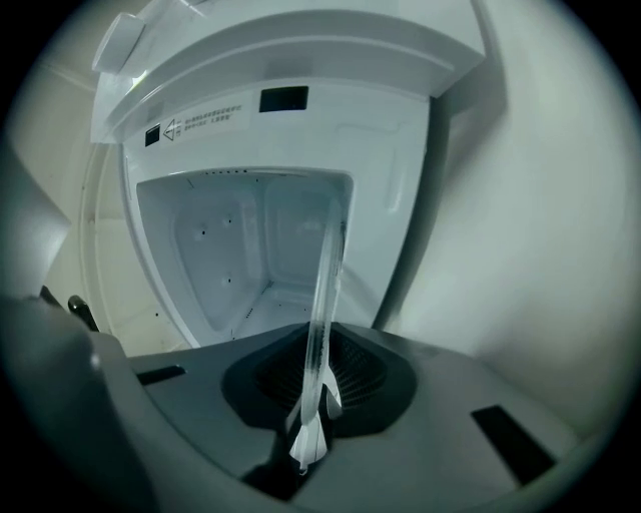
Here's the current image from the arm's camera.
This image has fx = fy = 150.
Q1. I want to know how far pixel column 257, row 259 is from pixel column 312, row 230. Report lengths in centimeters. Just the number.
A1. 15.0

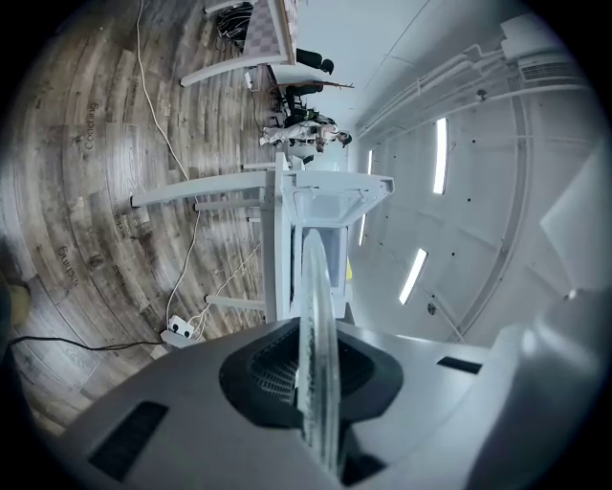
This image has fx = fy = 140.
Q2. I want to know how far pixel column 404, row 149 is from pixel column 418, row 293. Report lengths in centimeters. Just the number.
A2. 391.9

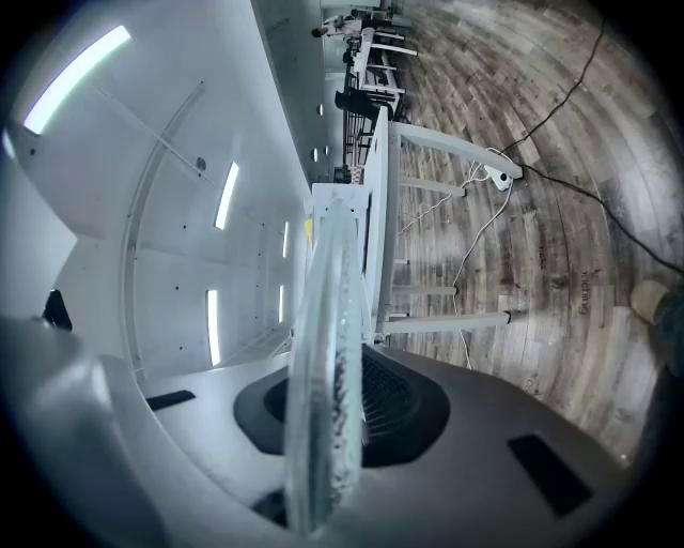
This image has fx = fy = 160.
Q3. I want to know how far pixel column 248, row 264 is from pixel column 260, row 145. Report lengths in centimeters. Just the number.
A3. 311.0

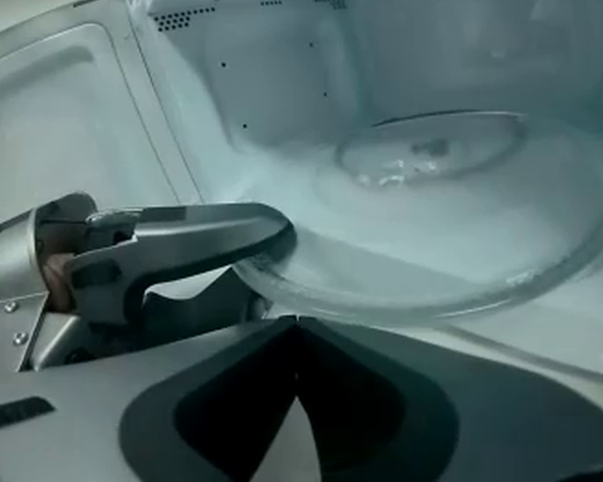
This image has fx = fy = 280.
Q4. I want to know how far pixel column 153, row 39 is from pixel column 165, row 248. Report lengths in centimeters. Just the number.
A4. 18.1

